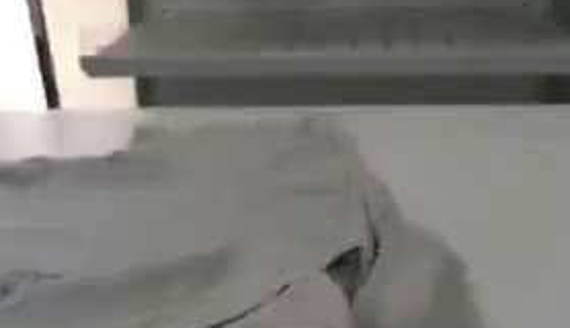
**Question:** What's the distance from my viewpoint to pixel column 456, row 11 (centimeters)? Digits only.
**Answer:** 144.6

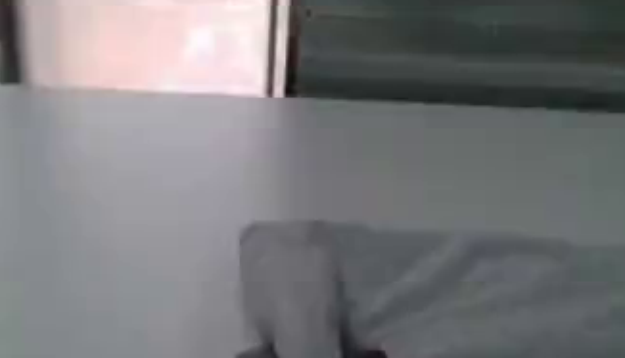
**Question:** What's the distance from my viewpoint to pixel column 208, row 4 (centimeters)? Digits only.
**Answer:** 160.1

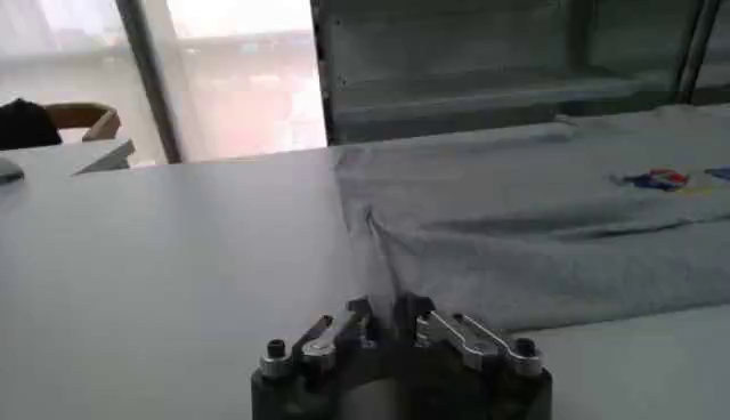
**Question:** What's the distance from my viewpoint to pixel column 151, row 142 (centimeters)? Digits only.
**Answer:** 160.7

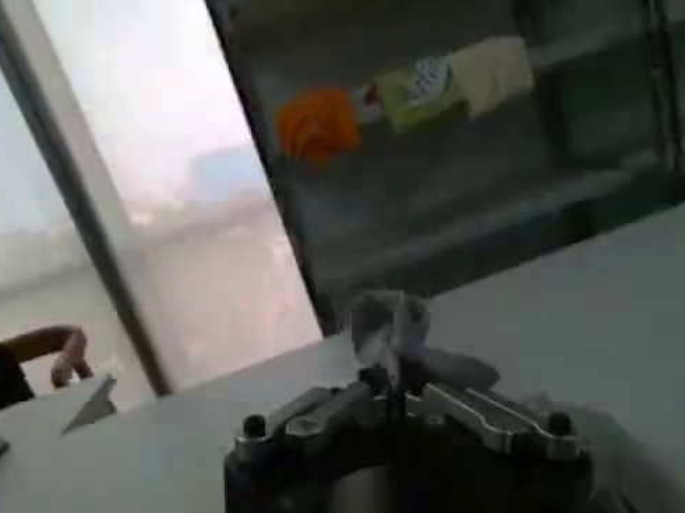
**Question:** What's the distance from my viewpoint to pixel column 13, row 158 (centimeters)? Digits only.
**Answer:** 157.8

